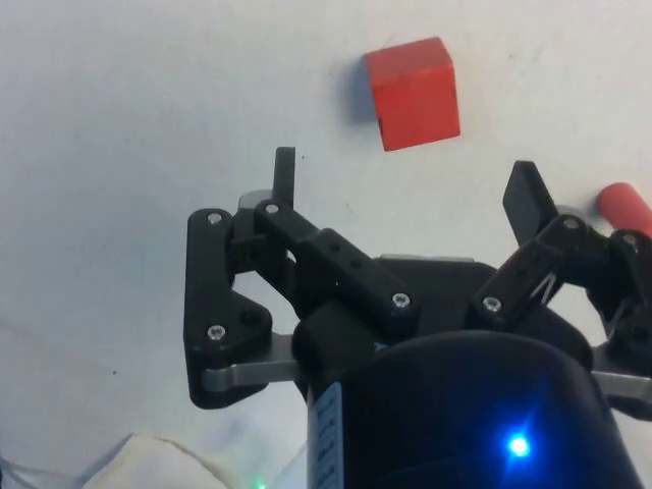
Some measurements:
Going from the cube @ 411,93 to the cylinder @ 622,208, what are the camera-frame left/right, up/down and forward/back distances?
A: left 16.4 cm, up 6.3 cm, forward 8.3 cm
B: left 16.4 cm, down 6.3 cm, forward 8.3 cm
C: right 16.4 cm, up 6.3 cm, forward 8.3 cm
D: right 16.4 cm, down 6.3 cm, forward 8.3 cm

D: right 16.4 cm, down 6.3 cm, forward 8.3 cm

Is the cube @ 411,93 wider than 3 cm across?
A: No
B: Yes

B: Yes

